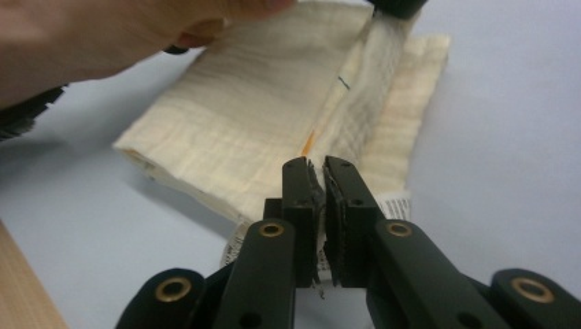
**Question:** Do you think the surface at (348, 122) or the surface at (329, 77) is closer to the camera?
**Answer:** The nearer one is the surface at (348, 122).

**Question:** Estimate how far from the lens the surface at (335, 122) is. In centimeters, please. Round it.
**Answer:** That's 12 centimetres.

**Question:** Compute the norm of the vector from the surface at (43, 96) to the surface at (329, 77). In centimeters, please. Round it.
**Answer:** I get 19 centimetres.

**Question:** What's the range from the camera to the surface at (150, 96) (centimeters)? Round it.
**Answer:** Depth: 22 centimetres.

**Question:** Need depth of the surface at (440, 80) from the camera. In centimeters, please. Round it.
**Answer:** 17 centimetres, roughly.

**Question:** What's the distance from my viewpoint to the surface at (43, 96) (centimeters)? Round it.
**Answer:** That's 19 centimetres.

